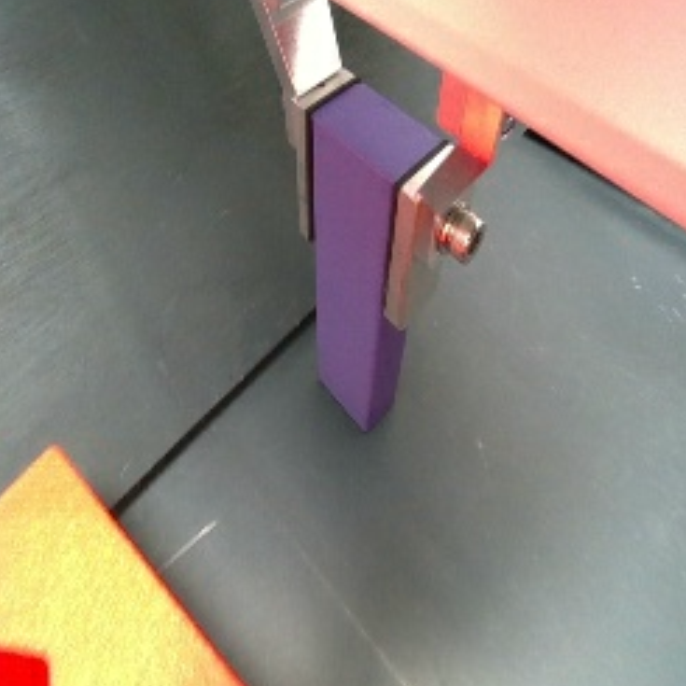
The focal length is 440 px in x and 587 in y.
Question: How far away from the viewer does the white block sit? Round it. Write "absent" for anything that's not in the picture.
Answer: absent

Question: Locate a slim purple block with one point. Write "absent" for anything that's not in the picture.
Answer: (359, 334)

